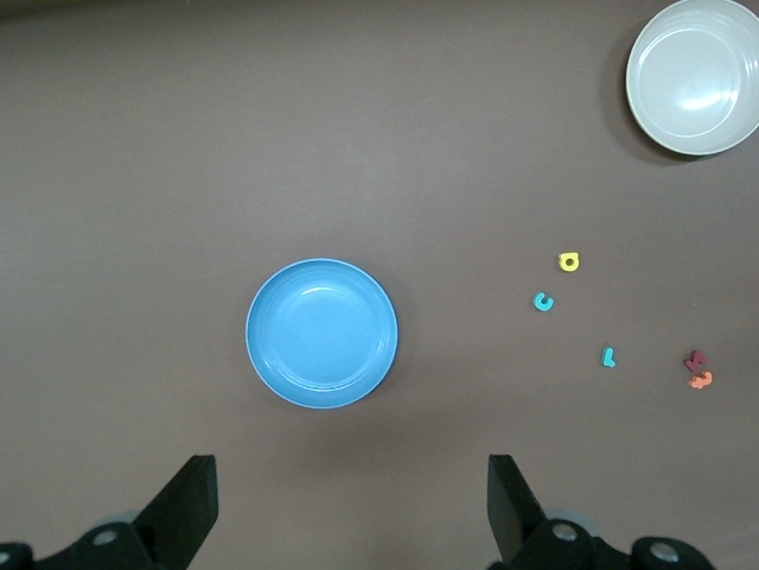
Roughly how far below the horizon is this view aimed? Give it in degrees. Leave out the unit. 86
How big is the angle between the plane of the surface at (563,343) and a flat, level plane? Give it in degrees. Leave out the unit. 0
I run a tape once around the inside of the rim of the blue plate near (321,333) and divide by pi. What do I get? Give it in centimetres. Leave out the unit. 18
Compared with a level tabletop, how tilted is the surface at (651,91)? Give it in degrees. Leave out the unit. 3
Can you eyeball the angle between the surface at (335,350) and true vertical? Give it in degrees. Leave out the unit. 86
